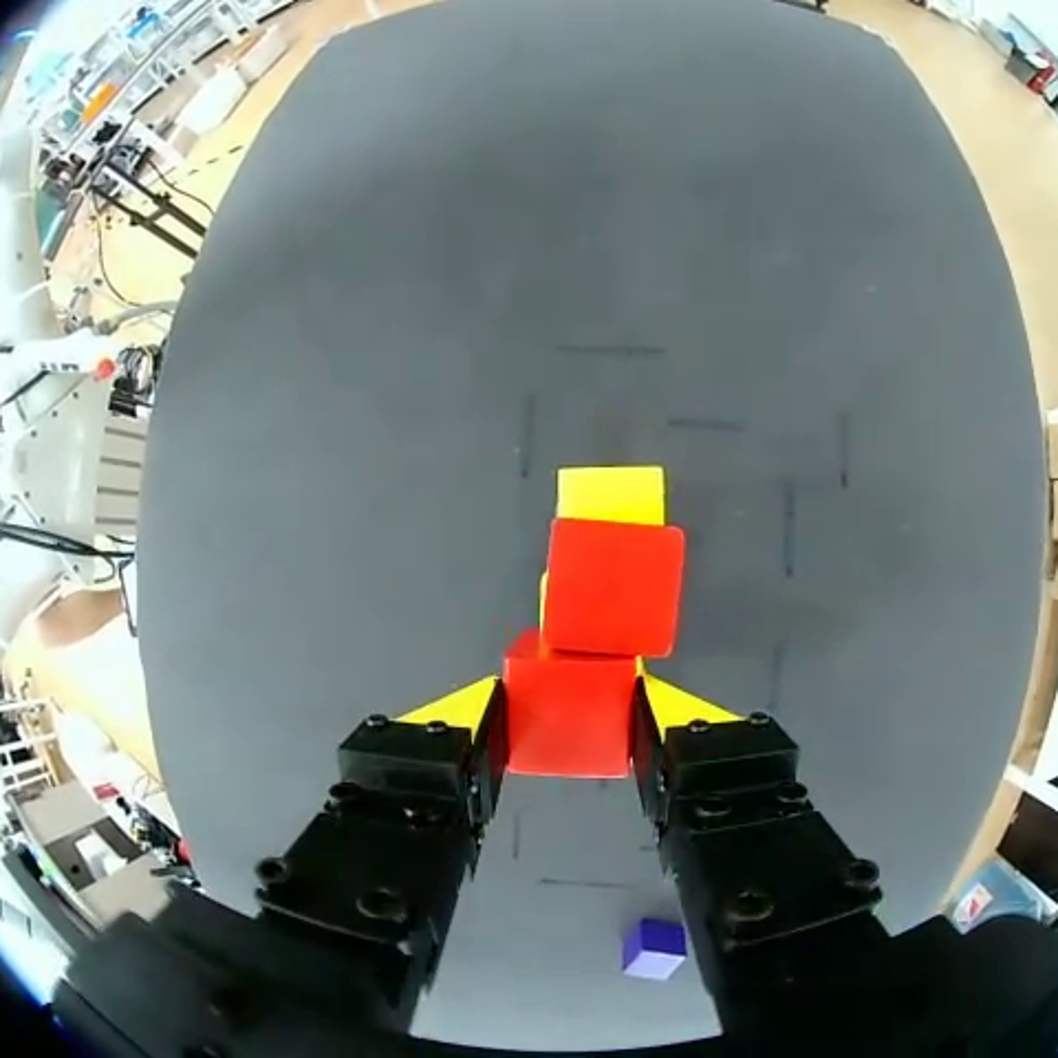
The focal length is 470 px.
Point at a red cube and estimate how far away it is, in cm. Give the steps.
Location: (611, 571)
Edge pixels: (547, 583), (679, 593)
Span in pixels = √((679 - 547)² + (593 - 583)²) = 132 px
True span ≈ 2.9 cm
Distance from the camera = focal length × true span / span in pixels = 470 × 2.9 / 132 = 10.3 cm
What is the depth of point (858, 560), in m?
0.209
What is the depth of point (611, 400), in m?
0.222
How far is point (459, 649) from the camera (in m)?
0.221
